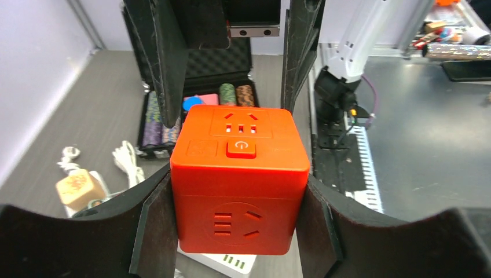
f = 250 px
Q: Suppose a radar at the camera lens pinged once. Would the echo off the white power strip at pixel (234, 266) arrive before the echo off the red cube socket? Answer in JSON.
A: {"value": "no"}
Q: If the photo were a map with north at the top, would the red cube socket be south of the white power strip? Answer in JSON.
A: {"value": "no"}
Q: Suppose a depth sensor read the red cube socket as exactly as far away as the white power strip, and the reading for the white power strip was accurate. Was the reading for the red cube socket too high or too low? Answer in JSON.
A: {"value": "too high"}
